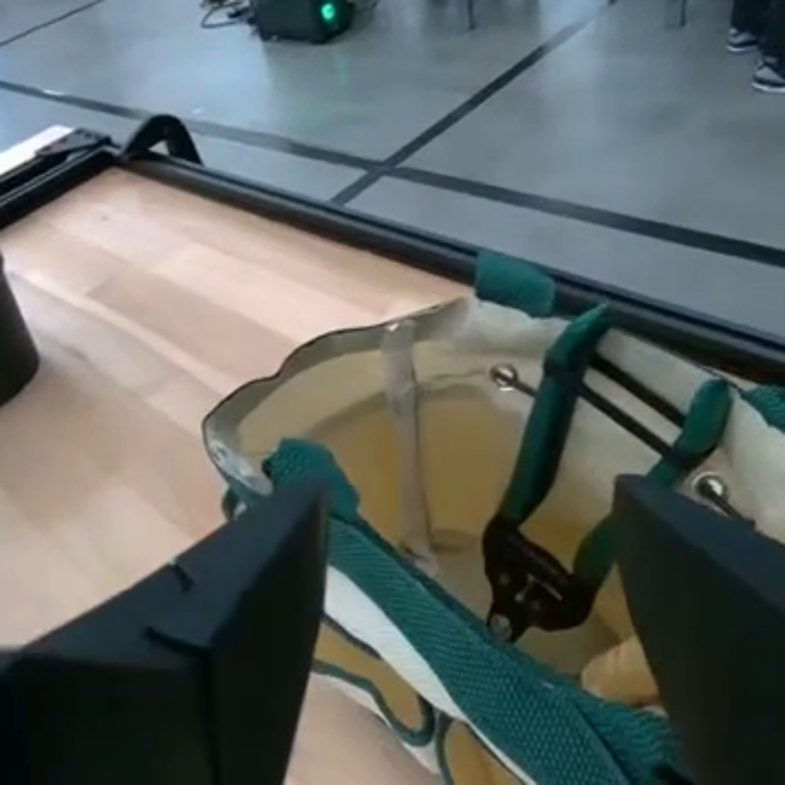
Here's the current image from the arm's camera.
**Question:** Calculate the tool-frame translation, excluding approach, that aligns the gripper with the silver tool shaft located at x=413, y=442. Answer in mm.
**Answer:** Left by 10 mm and down by 57 mm

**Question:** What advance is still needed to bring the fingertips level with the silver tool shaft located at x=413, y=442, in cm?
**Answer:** 14 cm

